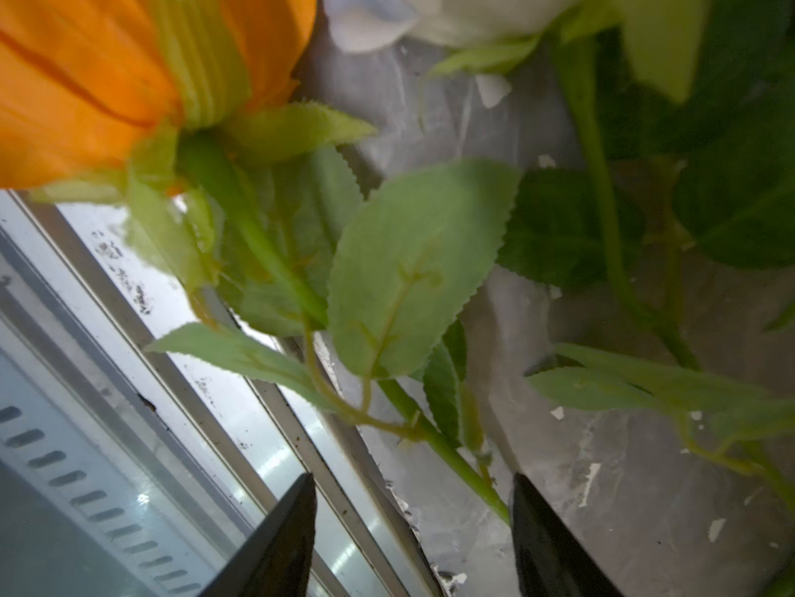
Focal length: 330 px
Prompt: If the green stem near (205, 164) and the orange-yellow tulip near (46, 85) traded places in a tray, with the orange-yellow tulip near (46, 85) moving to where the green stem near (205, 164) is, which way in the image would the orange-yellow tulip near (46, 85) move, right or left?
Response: right

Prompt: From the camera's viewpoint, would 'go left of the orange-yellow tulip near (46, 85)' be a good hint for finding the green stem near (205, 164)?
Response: no

